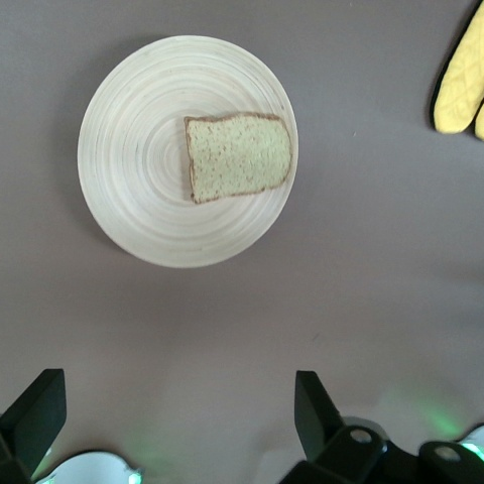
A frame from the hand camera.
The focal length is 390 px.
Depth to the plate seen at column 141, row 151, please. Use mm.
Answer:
522 mm.
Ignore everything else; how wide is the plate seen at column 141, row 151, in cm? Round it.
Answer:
29 cm.
